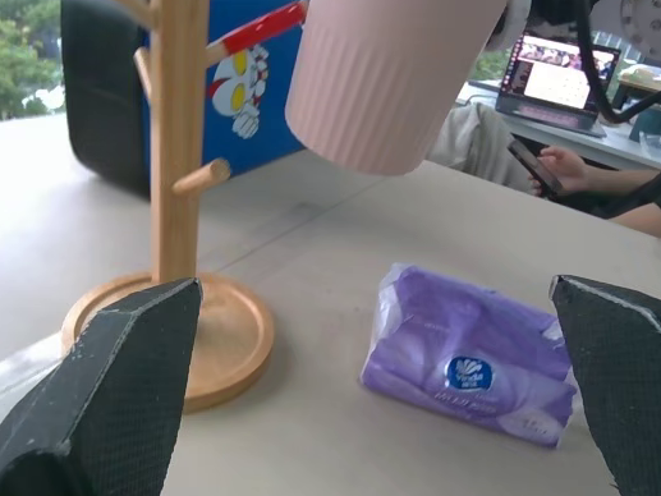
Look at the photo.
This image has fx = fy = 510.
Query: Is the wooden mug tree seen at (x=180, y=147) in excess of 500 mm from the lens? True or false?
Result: false
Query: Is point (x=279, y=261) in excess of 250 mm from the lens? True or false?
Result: true
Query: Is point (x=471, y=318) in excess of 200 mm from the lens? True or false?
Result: true
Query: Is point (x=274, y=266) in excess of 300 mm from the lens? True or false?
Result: true
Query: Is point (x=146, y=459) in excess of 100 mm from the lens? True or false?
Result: false
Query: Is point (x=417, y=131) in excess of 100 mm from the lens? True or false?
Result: true
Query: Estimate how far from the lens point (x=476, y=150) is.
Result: 1307 mm
